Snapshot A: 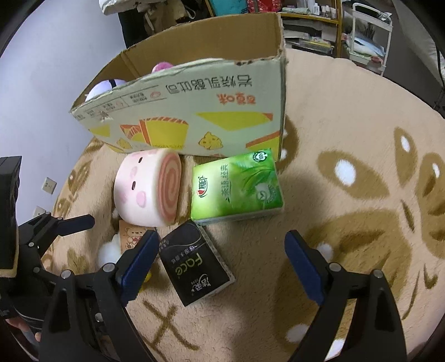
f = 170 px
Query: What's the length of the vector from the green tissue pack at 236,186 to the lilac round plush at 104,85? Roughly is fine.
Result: 0.20 m.
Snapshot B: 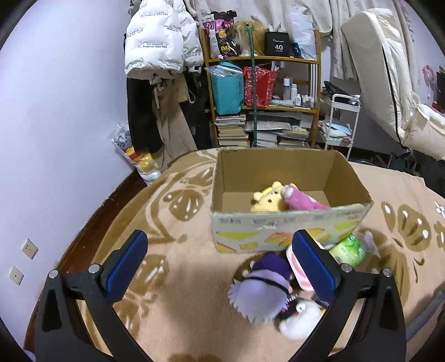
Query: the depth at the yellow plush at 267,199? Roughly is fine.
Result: 0.29 m.
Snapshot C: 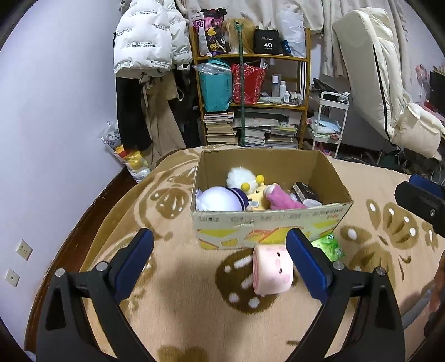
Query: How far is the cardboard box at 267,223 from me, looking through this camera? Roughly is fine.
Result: 0.22 m.
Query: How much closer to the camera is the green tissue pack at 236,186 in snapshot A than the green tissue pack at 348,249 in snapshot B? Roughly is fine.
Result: 0.08 m.
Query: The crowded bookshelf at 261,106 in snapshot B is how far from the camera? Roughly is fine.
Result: 0.96 m.
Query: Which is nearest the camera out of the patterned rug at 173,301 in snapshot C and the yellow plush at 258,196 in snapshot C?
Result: The patterned rug.
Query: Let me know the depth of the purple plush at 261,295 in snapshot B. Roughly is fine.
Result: 0.17 m.
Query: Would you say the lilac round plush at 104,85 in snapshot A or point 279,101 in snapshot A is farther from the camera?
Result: The lilac round plush at 104,85 in snapshot A.
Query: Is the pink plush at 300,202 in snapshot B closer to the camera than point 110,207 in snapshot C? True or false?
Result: True.
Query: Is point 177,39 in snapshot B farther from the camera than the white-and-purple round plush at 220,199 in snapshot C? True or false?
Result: True.
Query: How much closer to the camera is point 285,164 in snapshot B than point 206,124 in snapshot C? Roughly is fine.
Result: 0.77 m.
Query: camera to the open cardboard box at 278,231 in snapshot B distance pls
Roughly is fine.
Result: 0.22 m.
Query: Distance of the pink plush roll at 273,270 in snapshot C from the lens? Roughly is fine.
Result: 0.20 m.
